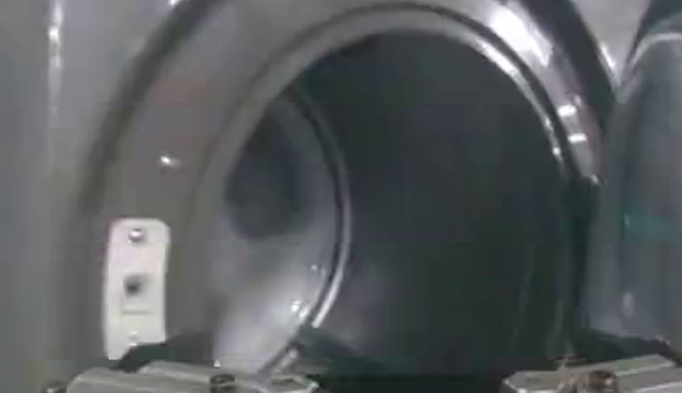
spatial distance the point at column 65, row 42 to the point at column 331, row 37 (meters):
0.17
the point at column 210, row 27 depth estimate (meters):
0.35
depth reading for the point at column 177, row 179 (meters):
0.35
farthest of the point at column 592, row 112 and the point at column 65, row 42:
point at column 592, row 112
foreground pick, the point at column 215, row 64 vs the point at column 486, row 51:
point at column 215, row 64
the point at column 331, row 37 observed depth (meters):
0.40
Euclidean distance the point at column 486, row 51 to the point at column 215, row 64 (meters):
0.27
